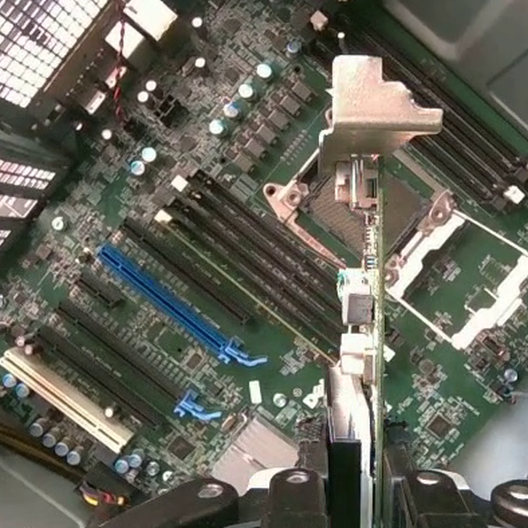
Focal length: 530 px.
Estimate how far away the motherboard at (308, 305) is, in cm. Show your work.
Actual span ≈ 28.3 cm
Edge pixels: (98, 134), (469, 437)
Apparent span = √((469 − 98)² + (437 − 134)²) = 479 px
Distance from the camera = focal length × actual span / apparent span = 530 × 28.3 / 479 = 31.3 cm
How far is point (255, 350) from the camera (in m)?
0.314
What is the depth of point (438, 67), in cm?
30.1
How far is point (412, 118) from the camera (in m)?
0.118
